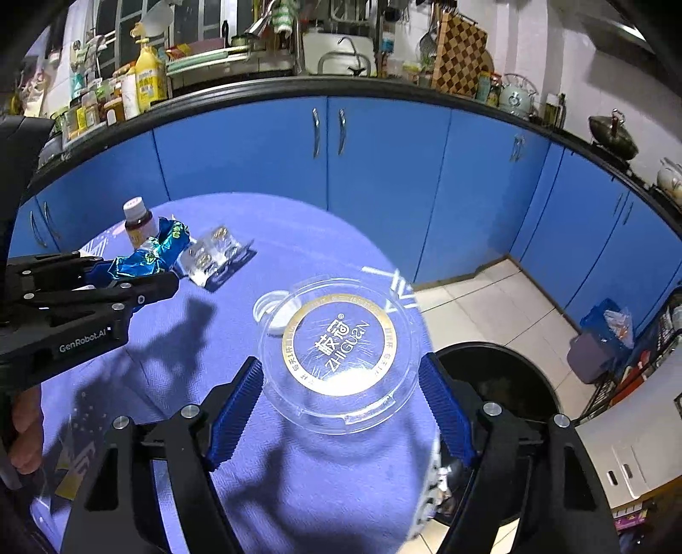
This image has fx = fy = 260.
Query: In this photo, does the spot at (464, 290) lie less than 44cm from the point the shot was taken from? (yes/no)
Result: no
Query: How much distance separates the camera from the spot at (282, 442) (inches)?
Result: 5.7
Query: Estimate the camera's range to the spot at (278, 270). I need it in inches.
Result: 10.3
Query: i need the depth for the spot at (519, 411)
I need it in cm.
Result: 27.0
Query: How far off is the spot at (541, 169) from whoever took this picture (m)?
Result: 0.866
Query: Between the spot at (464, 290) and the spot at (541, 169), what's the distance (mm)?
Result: 724
